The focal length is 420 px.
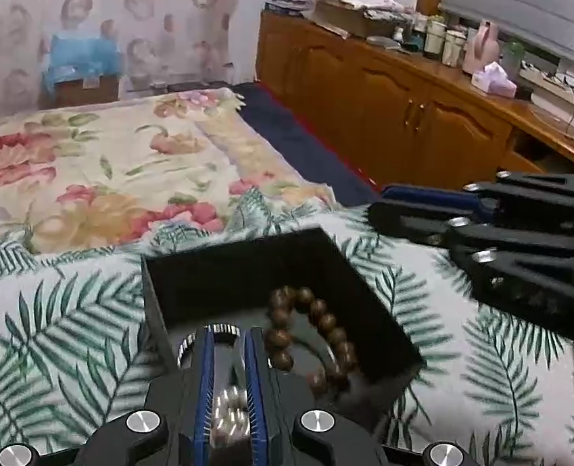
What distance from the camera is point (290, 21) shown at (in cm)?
192.0

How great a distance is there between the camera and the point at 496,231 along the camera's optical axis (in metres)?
0.156

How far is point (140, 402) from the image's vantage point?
22.1 centimetres

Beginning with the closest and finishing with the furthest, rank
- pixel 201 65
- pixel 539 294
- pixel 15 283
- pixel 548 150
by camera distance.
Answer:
pixel 539 294
pixel 15 283
pixel 548 150
pixel 201 65

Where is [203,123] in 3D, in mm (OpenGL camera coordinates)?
(-250, 334, -1220)

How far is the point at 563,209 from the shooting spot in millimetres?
173

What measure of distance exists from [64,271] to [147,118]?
102.5cm

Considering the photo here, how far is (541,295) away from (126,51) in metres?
2.100

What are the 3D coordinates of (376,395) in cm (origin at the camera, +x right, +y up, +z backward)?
(4.9, -8.5, -20.5)

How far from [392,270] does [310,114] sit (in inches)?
67.98

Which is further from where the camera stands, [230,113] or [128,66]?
[128,66]

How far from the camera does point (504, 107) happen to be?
118.3 centimetres

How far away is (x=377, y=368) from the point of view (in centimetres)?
25.0

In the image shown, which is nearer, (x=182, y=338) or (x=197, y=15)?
(x=182, y=338)

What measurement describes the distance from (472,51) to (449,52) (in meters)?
0.142

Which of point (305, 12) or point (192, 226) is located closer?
point (192, 226)

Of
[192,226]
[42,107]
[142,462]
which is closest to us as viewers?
[142,462]

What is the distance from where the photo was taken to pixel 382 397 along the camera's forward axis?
21.5cm

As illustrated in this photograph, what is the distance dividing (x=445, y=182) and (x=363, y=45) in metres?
0.661

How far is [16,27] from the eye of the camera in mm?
1423

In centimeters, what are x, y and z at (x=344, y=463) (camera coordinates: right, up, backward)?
(1.2, -4.2, -6.8)

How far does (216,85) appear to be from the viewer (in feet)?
6.926

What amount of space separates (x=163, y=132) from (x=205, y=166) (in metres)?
0.239
